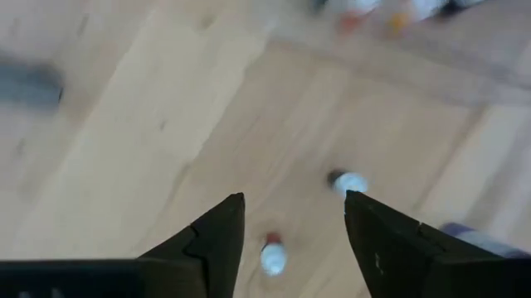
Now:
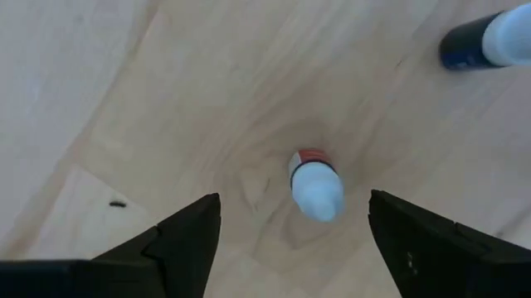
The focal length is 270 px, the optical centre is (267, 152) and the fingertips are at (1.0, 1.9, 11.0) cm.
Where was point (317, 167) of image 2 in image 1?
[274, 246]
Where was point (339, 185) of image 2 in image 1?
[284, 253]
